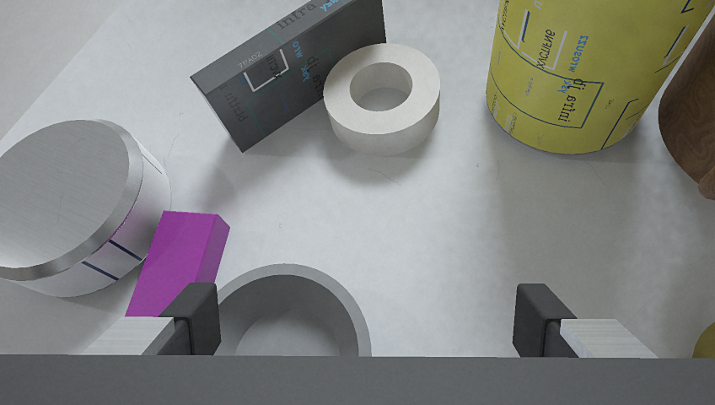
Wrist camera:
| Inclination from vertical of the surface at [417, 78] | 90 deg |
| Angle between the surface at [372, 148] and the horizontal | 90 deg |
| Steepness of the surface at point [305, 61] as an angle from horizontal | 90 deg |
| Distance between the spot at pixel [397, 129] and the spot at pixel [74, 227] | 5.9 inches |
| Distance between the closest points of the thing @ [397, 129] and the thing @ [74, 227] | 3.5 inches |
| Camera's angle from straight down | 29 deg |
